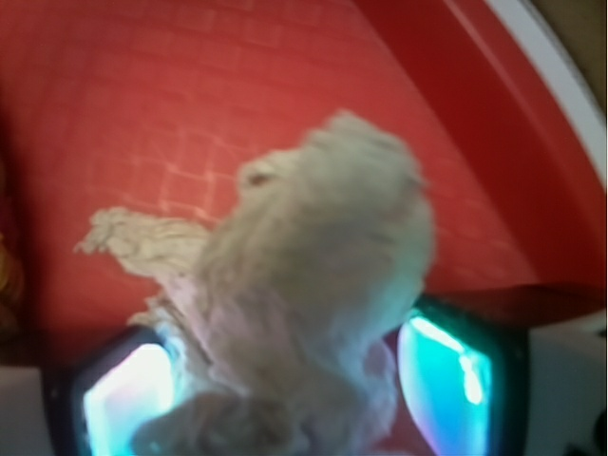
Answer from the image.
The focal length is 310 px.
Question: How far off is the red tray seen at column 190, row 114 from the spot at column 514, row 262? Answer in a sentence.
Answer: The distance of the spot at column 514, row 262 from the red tray seen at column 190, row 114 is about 8.2 cm.

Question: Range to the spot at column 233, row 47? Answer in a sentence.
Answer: The spot at column 233, row 47 lies at roughly 6.9 cm from the camera.

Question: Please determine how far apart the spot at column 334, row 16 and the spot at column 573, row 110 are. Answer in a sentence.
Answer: As the crow flies, the spot at column 334, row 16 to the spot at column 573, row 110 is 7.3 cm.

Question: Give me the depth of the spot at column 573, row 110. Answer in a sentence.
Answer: The spot at column 573, row 110 appears at a camera distance of 8.1 cm.

